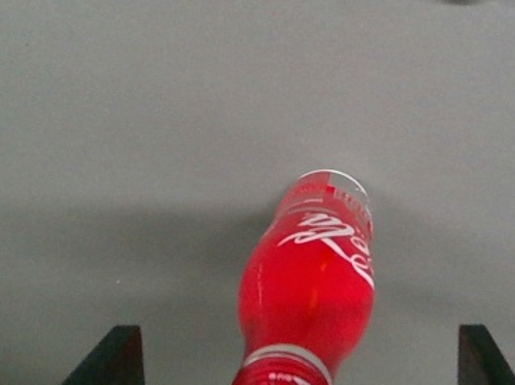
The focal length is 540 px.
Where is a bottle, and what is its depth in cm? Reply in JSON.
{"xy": [308, 282], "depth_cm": 17.2}
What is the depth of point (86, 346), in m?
0.338
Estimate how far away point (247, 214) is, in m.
0.318
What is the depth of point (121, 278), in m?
0.328
